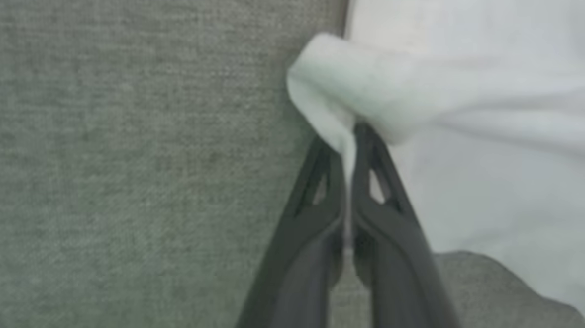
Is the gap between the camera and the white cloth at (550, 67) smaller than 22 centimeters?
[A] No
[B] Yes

[B] Yes

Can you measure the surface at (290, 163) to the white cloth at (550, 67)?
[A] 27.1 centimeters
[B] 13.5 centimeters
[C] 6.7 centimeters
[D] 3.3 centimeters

[C] 6.7 centimeters

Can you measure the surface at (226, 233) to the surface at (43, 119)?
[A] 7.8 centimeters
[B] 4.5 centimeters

[B] 4.5 centimeters

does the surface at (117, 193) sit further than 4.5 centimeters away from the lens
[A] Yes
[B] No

[A] Yes

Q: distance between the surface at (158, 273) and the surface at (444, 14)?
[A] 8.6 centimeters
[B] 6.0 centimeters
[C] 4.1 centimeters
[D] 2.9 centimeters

[A] 8.6 centimeters

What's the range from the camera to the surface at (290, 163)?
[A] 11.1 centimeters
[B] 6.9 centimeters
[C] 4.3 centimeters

[A] 11.1 centimeters

